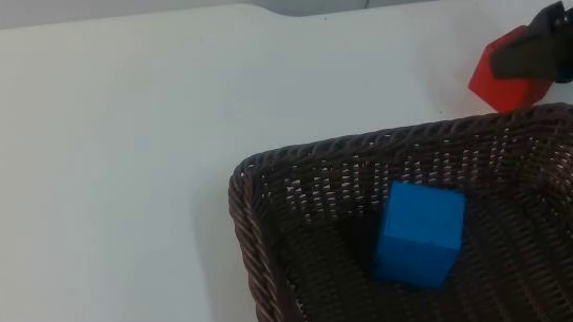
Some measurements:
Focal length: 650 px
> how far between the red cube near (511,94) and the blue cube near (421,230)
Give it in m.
~0.207 m.
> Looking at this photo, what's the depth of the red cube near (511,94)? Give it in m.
~0.553 m.
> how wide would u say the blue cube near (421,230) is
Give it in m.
~0.051 m.
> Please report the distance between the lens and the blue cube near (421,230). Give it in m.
~0.425 m.
